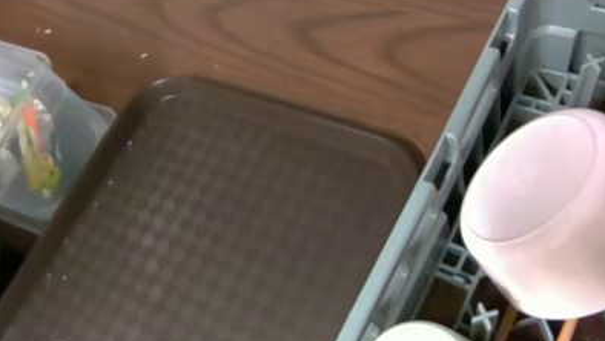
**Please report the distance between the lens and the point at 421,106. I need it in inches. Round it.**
16 inches.

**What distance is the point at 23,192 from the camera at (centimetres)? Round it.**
About 47 centimetres.

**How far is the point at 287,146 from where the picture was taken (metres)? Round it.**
Somewhere near 0.43 metres.

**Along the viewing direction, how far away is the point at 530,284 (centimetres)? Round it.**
Estimated at 24 centimetres.

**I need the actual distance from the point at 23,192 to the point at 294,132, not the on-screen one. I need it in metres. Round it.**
It comes to 0.26 metres.

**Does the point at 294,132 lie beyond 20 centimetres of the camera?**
Yes

